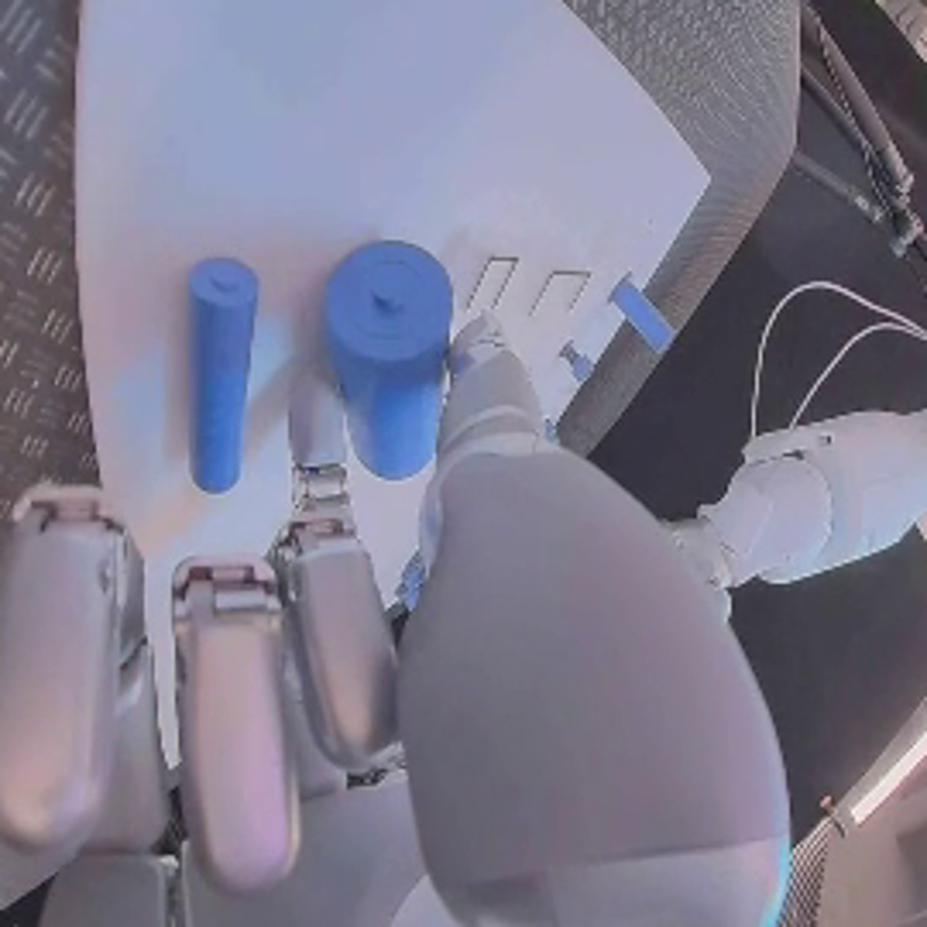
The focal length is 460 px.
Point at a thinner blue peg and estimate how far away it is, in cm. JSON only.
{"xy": [221, 372], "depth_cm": 9.1}
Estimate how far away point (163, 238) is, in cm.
7.7
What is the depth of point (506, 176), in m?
0.135
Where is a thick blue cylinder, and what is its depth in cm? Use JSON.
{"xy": [389, 351], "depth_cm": 11.1}
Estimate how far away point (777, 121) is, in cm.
29.5
